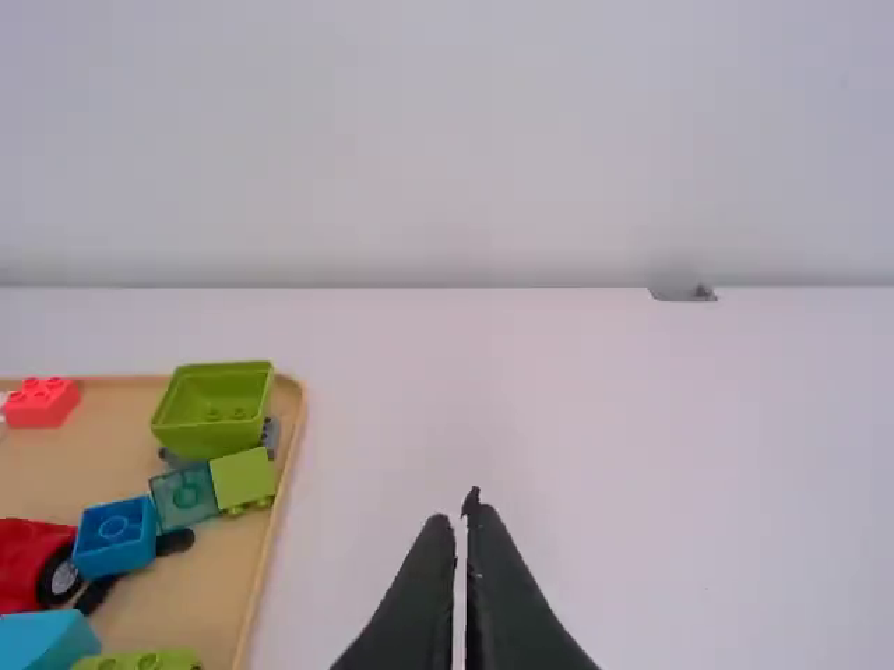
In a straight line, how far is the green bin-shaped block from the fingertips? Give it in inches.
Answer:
12.6
